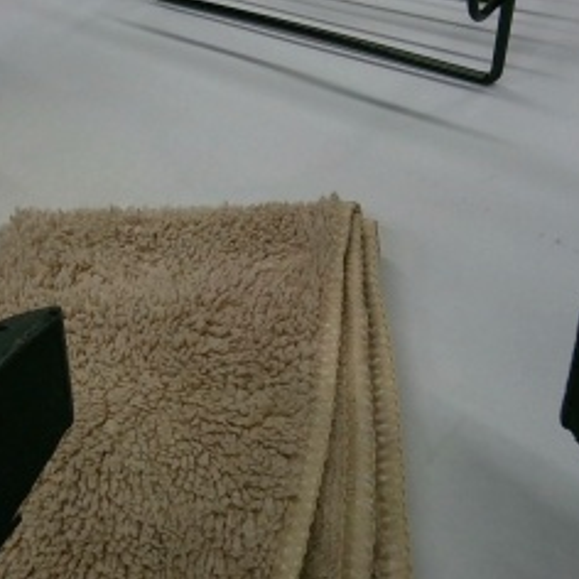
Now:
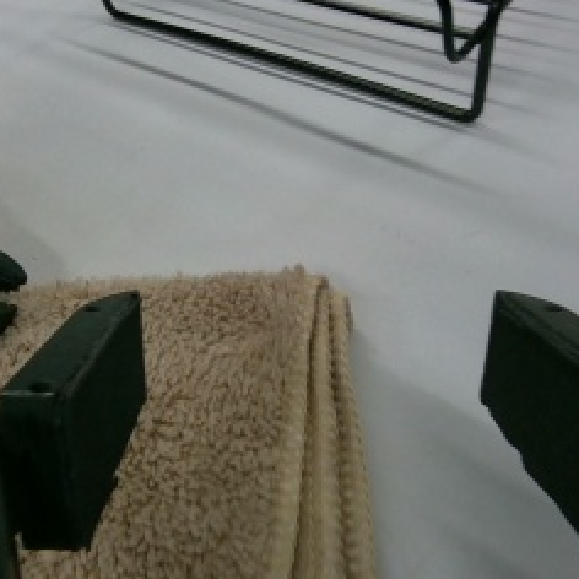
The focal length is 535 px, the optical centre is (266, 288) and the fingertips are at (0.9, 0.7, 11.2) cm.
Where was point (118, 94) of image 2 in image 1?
[163, 63]
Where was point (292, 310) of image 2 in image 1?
[329, 230]
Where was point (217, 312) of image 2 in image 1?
[262, 235]
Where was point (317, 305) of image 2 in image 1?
[351, 226]
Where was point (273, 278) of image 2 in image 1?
[311, 206]
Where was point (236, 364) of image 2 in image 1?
[279, 277]
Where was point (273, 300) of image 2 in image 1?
[312, 225]
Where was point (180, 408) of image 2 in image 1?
[228, 311]
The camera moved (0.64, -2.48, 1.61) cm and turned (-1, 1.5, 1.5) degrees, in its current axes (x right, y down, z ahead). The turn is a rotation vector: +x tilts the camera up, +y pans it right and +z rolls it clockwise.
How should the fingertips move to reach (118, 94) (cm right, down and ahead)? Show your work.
Match in image 1: (163, 63)
Lens distortion: small
Without the rotation = (163, 63) rotated by (1, -1.5, -1.5) degrees = (141, 54)
Shift in y = 54 - 94 = -40 px
Pixels from centre = 54 - 288 = -234 px
Depth = (focal length · move down - pixels from centre · move ahead) / shift = (535 · (-2.48) - (-234) · 1.61) / (-40) = (-1326.8 - (-376.74)) / (-40) = -950.06 / (-40) = 23.8 cm
Right of the camera = (x - centre x) · depth / focal length = (118 - 266) · 23.8 / 535 = -6.6 cm
Down from the camera = (y - centre y) · depth / focal length = (94 - 288) · 23.8 / 535 = -8.6 cm
Offset = (right, down, depth) - fingertips = (-6.6, -8.6, 23.8) - (0.9, 0.7, 11.2) = (-7.5, -9.3, 12.6) cm
Between the fingers? no
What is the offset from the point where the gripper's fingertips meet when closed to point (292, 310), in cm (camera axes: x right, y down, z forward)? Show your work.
Match in image 1: (329, 230)
Lens distortion: small
Without the rotation = (329, 230) rotated by (1, -1.5, -1.5) degrees = (313, 219)
Shift in y = 219 - 310 = -91 px
Pixels from centre = 219 - 288 = -69 px
Depth = (focal length · move down - pixels from centre · move ahead) / shift = (535 · (-2.48) - (-69) · 1.61) / (-91) = (-1326.8 - (-111.09)) / (-91) = -1215.71 / (-91) = 13.4 cm
Right of the camera = (x - centre x) · depth / focal length = (292 - 266) · 13.4 / 535 = 0.7 cm
Down from the camera = (y - centre y) · depth / focal length = (310 - 288) · 13.4 / 535 = 0.6 cm
Offset = (right, down, depth) - fingertips = (0.7, 0.6, 13.4) - (0.9, 0.7, 11.2) = (-0.2, -0.1, 2.2) cm
Between the fingers? no
